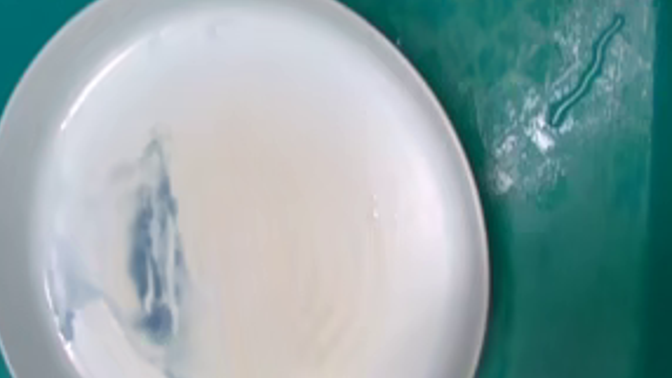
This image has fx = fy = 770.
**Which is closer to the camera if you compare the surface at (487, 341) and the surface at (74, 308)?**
the surface at (487, 341)

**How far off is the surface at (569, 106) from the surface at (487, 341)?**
about 7.5 cm

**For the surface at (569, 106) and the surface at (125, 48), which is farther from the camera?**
the surface at (125, 48)

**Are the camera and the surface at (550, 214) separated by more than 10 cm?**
yes

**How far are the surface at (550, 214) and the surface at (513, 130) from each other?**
about 2.7 cm

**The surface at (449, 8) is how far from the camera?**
about 22.9 cm

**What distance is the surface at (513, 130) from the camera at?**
about 22.4 cm

